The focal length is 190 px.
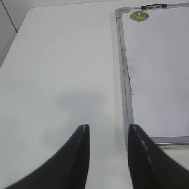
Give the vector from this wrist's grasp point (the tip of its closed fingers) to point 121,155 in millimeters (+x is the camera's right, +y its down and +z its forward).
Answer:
(37, 72, 206)

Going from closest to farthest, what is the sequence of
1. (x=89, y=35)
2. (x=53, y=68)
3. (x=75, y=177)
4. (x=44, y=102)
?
1. (x=75, y=177)
2. (x=44, y=102)
3. (x=53, y=68)
4. (x=89, y=35)

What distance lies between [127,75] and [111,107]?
91 millimetres

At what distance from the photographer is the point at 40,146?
35.9 centimetres

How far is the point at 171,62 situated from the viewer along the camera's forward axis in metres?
0.440

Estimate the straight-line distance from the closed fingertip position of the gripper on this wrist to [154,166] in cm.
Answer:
4.9

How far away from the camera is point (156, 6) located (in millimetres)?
591

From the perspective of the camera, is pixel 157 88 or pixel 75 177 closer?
pixel 75 177

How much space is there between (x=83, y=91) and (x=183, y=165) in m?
0.236

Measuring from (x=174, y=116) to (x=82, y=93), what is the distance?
7.56 inches

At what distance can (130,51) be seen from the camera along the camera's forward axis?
482 mm

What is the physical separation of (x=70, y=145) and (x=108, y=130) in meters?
0.274

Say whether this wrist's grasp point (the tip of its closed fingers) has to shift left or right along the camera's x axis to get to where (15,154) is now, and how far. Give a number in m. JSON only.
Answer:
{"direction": "left", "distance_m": 0.149}

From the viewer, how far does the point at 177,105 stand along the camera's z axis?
36.8cm

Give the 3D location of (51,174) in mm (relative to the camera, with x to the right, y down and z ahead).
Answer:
(-15, 28, 70)

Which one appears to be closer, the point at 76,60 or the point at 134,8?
the point at 76,60

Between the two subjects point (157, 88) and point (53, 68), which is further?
point (53, 68)

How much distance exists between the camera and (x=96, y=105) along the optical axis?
398 millimetres

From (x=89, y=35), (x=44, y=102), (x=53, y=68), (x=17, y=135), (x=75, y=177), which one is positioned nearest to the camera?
(x=75, y=177)

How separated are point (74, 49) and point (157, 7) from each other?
0.979 ft

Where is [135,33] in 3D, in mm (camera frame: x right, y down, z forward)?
(113, -167, 524)

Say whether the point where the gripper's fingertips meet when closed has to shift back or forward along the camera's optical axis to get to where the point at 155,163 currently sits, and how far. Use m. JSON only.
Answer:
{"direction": "back", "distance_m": 0.044}

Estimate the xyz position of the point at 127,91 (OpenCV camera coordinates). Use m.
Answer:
(0.069, -0.005, 0.407)

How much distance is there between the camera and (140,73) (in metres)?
0.431

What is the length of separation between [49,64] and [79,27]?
166mm

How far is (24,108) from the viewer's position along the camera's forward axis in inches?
16.48

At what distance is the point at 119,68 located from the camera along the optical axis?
1.490 ft
